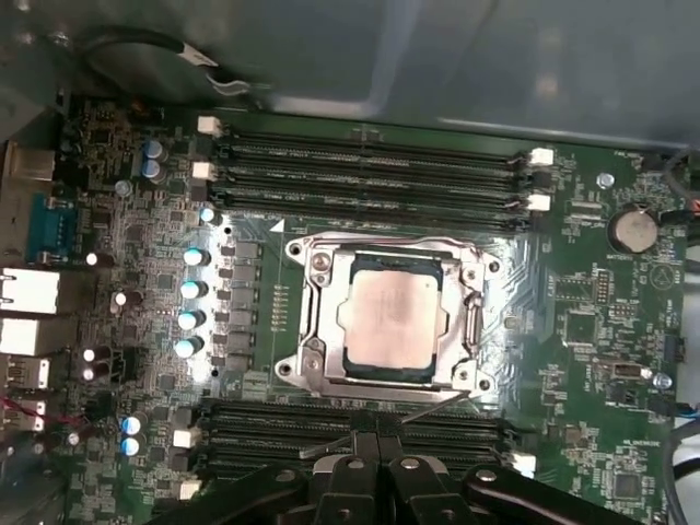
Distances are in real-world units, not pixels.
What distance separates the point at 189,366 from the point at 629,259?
0.219 m

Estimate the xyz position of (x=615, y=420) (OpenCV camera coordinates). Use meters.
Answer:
(0.130, 0.075, 0.209)

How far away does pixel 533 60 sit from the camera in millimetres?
144

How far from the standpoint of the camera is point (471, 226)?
20.7 cm

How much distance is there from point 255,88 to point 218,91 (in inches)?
0.64

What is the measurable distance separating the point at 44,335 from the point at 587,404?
9.71 inches

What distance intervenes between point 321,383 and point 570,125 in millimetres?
165

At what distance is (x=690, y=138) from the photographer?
197mm

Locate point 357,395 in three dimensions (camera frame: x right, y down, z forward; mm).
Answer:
(3, 60, 203)

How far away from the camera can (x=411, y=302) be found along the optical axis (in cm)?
19.8

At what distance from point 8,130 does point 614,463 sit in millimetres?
293

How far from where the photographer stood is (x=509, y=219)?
0.204 m

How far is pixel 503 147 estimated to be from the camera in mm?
208

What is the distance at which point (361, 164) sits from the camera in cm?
20.4

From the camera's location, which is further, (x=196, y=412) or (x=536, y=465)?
(x=536, y=465)

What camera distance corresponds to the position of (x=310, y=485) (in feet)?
0.358

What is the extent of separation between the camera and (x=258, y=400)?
0.202m

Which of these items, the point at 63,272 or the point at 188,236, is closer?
the point at 63,272

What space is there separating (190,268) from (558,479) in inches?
7.99

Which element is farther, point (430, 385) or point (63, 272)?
point (430, 385)

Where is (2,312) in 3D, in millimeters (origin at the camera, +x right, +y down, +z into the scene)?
(-139, 18, 171)
